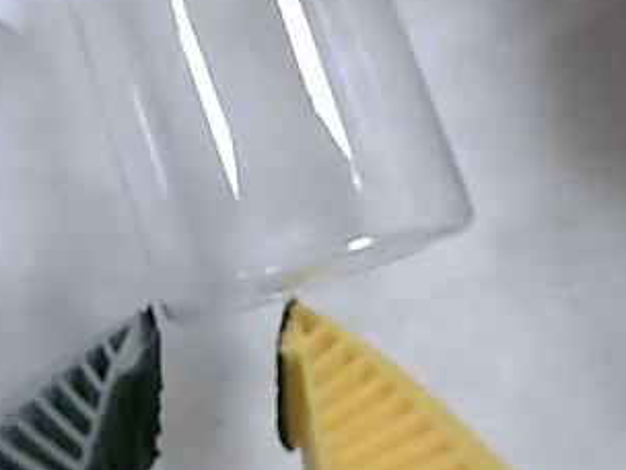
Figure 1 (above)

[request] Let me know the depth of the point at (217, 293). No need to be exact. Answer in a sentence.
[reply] The distance from the camera to the point at (217, 293) is 15 centimetres.
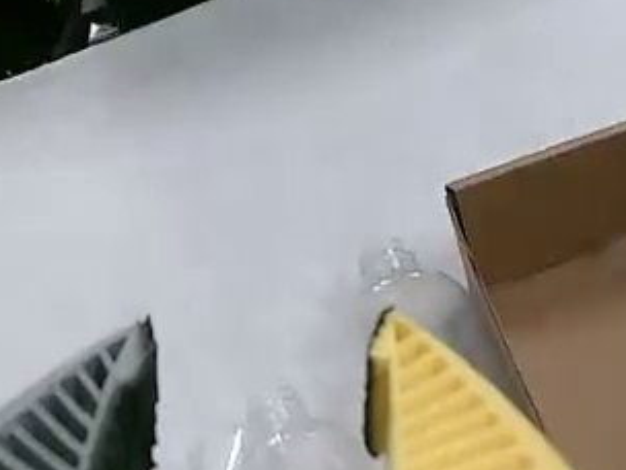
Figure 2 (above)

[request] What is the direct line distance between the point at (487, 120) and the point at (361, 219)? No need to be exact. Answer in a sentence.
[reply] The vector from the point at (487, 120) to the point at (361, 219) has a length of 7 centimetres.
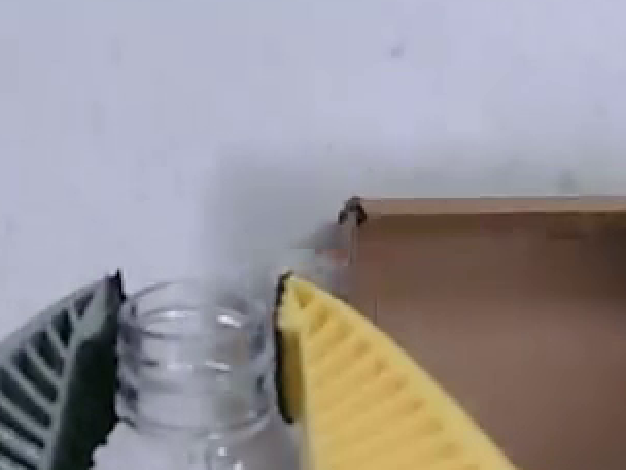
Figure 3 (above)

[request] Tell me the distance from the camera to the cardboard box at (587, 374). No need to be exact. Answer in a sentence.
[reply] From the viewpoint of this photo, the cardboard box at (587, 374) is 30 centimetres away.
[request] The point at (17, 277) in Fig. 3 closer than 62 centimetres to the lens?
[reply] Yes.
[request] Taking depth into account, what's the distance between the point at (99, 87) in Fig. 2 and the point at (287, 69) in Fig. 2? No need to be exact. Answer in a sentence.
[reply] The direct distance between the point at (99, 87) in Fig. 2 and the point at (287, 69) in Fig. 2 works out to 10 centimetres.
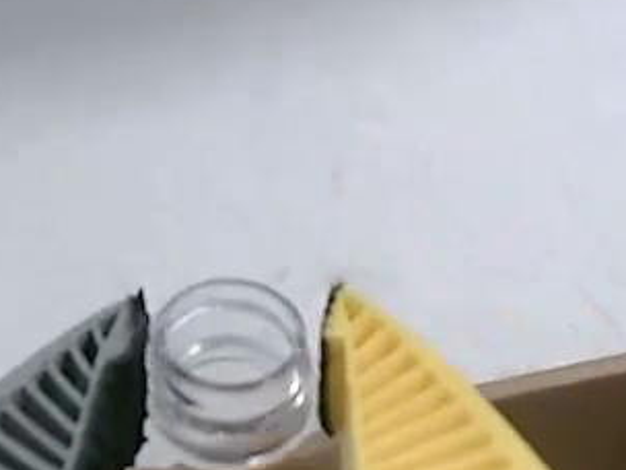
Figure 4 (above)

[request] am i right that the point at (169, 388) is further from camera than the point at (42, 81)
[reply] No.
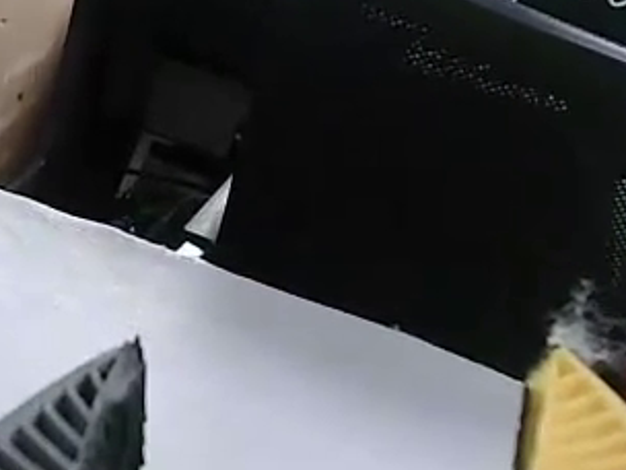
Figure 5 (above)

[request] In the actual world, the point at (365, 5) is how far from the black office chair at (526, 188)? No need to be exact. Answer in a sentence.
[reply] The segment joining the point at (365, 5) and the black office chair at (526, 188) has a length of 16 centimetres.
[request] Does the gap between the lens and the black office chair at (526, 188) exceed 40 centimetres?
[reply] Yes.
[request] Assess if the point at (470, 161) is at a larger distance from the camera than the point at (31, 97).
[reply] No.
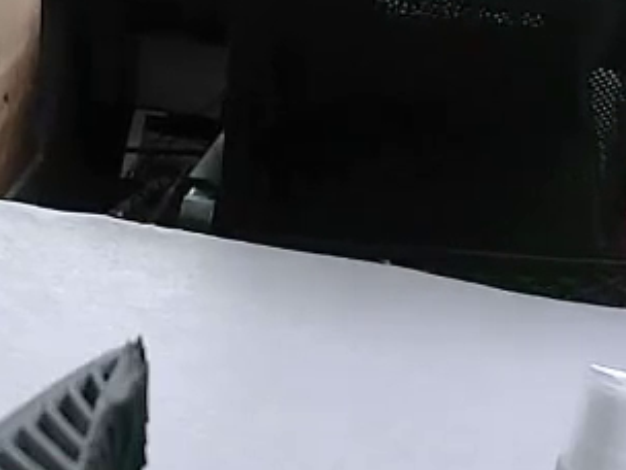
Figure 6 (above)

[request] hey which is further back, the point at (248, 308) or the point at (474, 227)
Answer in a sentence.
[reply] Comparing the point at (248, 308) with the point at (474, 227), the object at greater depth is the point at (474, 227).
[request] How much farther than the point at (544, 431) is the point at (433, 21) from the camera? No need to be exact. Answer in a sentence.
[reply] Behind the point at (544, 431), at a greater camera distance, sits the point at (433, 21), by 16 centimetres.
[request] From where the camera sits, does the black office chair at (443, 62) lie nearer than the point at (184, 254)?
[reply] No.
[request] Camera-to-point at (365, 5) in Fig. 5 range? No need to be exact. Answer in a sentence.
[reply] In camera coordinates, the point at (365, 5) in Fig. 5 has a depth of 57 centimetres.
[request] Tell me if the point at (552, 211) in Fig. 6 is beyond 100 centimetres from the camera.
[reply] No.
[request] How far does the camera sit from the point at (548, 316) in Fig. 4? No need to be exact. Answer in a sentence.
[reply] Seen from the camera, the point at (548, 316) in Fig. 4 lies at a depth of 27 centimetres.
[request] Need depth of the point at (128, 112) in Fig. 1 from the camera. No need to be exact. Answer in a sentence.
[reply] The camera depth at the point at (128, 112) in Fig. 1 is 15 centimetres.
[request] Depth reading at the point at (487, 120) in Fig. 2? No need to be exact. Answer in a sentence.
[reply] The point at (487, 120) in Fig. 2 is at a depth of 39 centimetres.
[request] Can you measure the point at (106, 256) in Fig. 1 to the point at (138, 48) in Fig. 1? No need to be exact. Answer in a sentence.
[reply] Measured in 3D, the distance from the point at (106, 256) in Fig. 1 to the point at (138, 48) in Fig. 1 is 4 centimetres.
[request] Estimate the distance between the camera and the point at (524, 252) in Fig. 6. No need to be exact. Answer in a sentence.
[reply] Seen from the camera, the point at (524, 252) in Fig. 6 lies at a depth of 70 centimetres.
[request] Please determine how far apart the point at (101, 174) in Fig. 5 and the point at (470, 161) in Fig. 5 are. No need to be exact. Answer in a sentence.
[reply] Between the point at (101, 174) in Fig. 5 and the point at (470, 161) in Fig. 5, the distance is 144 centimetres.
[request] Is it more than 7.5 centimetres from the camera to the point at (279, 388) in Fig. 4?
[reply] Yes.
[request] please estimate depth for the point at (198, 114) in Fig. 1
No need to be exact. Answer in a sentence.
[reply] In camera coordinates, the point at (198, 114) in Fig. 1 has a depth of 15 centimetres.
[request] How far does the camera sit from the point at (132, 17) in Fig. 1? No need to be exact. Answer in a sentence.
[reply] From the lens, the point at (132, 17) in Fig. 1 is about 15 centimetres away.
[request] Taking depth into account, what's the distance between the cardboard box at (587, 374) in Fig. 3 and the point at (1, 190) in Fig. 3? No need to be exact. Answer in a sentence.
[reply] From the cardboard box at (587, 374) in Fig. 3 to the point at (1, 190) in Fig. 3 it is 19 centimetres.
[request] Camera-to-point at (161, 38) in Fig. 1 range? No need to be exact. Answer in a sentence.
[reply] The point at (161, 38) in Fig. 1 lies at roughly 15 centimetres from the camera.
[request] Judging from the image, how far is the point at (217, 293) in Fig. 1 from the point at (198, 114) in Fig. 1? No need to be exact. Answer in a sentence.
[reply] The distance separating the point at (217, 293) in Fig. 1 and the point at (198, 114) in Fig. 1 is roughly 3 centimetres.
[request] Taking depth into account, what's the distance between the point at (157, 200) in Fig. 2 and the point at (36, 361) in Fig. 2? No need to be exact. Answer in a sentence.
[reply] The estimated distance from the point at (36, 361) in Fig. 2 to the point at (157, 200) in Fig. 2 is 9 centimetres.
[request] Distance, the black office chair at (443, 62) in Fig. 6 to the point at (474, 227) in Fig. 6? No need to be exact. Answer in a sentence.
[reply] The point at (474, 227) in Fig. 6 lies at a distance from the black office chair at (443, 62) in Fig. 6 of about 14 centimetres.
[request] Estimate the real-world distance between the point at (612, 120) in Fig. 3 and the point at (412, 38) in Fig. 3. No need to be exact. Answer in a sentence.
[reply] The Euclidean distance from the point at (612, 120) in Fig. 3 to the point at (412, 38) in Fig. 3 measures 7 centimetres.
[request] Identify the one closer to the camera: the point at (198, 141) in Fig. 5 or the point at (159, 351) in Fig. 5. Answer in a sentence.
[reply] In the comparison between the point at (198, 141) in Fig. 5 and the point at (159, 351) in Fig. 5, the closer to the camera is the point at (159, 351) in Fig. 5.
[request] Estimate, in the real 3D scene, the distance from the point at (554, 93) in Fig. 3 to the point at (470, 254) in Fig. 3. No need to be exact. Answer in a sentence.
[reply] From the point at (554, 93) in Fig. 3 to the point at (470, 254) in Fig. 3 it is 6 centimetres.
